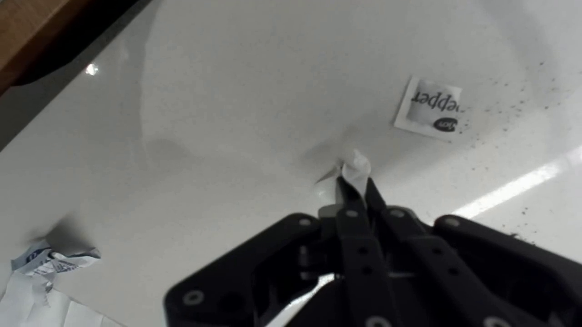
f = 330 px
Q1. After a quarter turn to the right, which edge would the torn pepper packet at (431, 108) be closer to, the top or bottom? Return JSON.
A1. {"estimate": "bottom"}

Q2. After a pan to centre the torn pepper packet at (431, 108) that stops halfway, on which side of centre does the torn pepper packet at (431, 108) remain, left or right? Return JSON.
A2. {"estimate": "right"}

